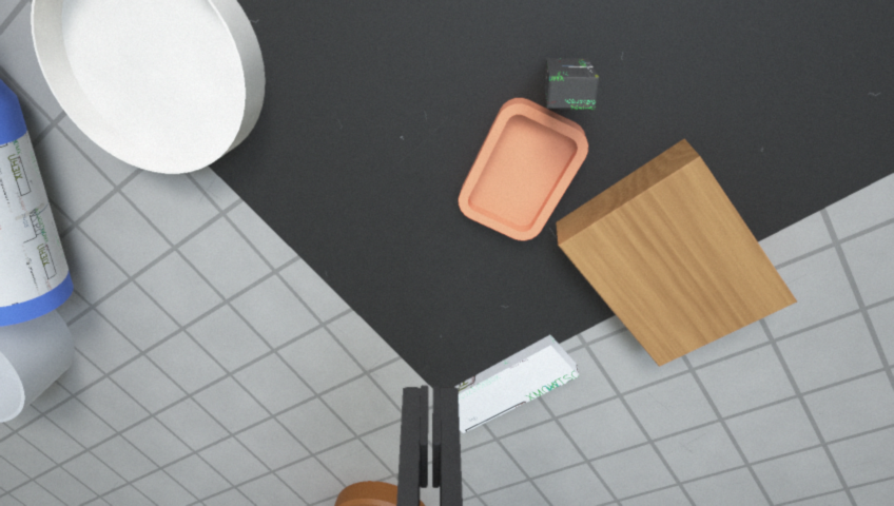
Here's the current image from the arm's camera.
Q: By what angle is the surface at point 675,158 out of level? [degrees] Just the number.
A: 90
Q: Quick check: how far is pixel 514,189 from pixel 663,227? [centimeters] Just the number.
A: 8.3
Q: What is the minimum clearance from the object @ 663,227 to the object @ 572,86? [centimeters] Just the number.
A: 5.6
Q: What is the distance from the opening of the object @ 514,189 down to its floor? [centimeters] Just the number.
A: 0.8
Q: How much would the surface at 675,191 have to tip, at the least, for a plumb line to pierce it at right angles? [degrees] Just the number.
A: 0
